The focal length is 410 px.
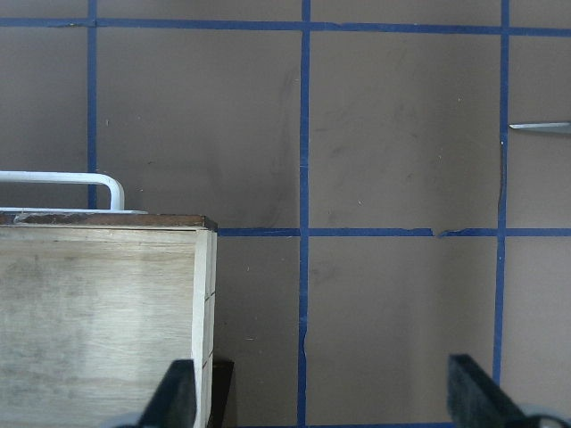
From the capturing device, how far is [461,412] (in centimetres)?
13.3

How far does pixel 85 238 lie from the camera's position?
1.188 feet

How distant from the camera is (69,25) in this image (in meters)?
0.468

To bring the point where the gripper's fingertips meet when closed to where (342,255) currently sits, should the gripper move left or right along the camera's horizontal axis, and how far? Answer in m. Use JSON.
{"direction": "right", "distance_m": 0.054}

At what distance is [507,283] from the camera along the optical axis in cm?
50.6

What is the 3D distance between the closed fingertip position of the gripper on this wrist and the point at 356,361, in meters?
0.369

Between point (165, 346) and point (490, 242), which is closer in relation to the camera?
point (165, 346)

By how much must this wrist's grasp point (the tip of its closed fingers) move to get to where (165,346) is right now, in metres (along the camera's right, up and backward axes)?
(-0.120, -0.060, -0.208)

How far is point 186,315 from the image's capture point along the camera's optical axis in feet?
1.219

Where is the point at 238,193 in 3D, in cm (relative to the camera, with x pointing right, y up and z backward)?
(-5.7, 2.4, -48.7)

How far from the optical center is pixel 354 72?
487 mm

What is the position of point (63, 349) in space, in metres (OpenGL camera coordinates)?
(-0.196, -0.119, -0.363)

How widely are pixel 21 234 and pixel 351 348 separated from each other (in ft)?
1.208

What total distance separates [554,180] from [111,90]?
0.537m

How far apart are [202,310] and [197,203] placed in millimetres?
185

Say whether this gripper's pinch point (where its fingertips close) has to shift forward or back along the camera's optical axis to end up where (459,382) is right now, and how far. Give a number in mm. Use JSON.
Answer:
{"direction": "back", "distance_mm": 25}

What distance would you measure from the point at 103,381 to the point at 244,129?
0.295m

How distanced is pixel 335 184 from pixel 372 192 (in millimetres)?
46

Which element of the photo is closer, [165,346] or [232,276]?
[165,346]

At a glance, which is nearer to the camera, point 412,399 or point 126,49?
point 126,49

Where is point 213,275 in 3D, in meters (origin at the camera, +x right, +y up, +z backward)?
(-0.067, -0.056, -0.376)

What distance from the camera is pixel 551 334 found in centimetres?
51.1

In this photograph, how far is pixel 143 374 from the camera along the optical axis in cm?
36.6

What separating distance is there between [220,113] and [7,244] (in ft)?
0.826

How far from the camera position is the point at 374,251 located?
497 millimetres
